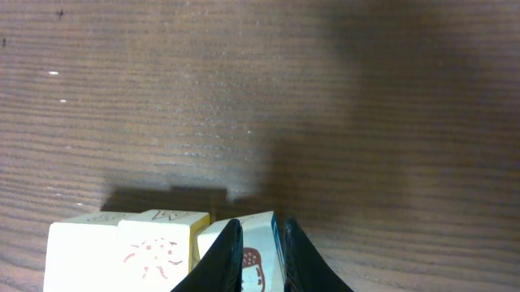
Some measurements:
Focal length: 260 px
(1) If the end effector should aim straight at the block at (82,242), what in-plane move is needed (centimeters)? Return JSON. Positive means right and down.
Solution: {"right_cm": -7.3, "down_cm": 1.1}
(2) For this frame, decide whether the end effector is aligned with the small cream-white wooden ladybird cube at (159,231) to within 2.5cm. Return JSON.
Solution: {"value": false}
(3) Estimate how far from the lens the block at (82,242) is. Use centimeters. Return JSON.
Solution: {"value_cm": 10.8}
